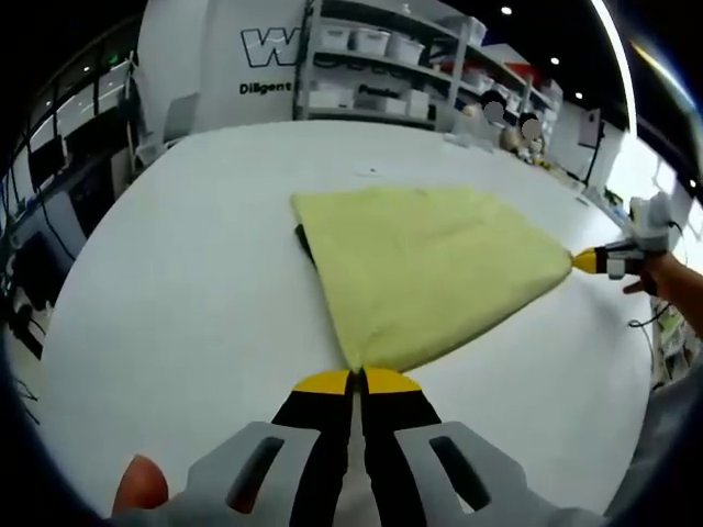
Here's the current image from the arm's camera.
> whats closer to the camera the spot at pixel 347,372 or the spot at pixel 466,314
the spot at pixel 347,372
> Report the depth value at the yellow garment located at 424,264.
approx. 184 mm
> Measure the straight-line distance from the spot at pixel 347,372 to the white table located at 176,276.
approx. 167 mm
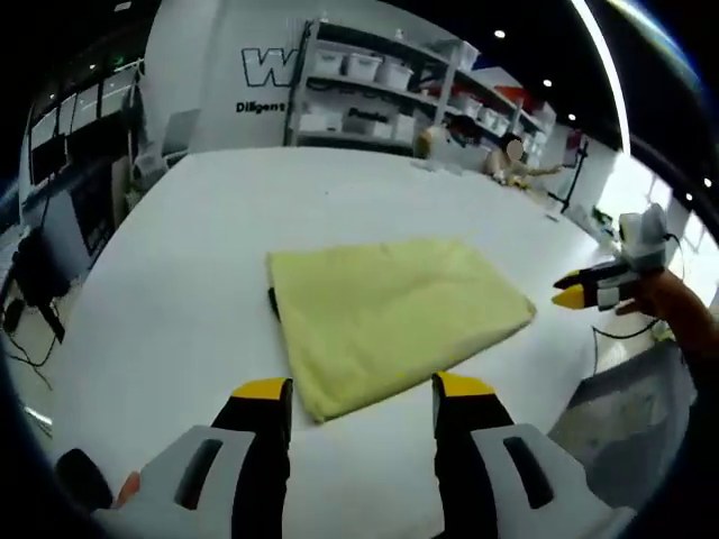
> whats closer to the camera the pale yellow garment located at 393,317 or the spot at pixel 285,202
the pale yellow garment located at 393,317
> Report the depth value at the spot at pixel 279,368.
approx. 189 mm
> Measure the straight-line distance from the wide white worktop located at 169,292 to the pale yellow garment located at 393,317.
approx. 277 mm
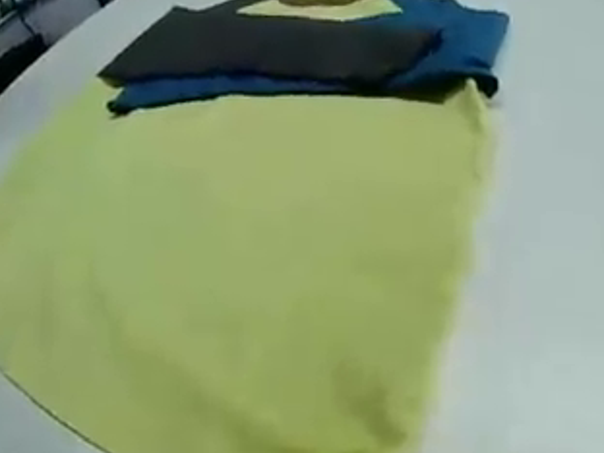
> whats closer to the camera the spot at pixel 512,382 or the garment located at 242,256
the spot at pixel 512,382
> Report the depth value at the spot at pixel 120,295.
approx. 180 mm
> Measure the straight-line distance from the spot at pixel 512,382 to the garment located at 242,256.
approx. 120 mm
